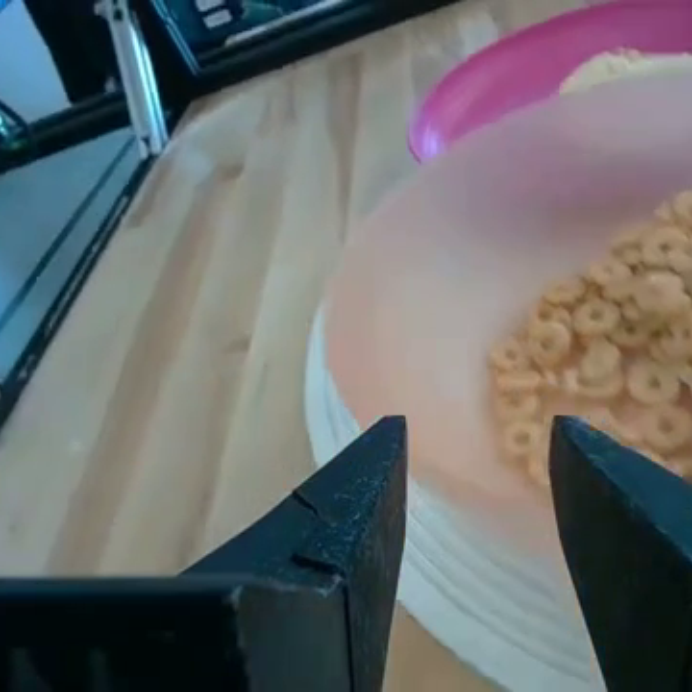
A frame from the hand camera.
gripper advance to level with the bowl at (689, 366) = 87mm
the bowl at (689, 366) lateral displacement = 71mm to the right
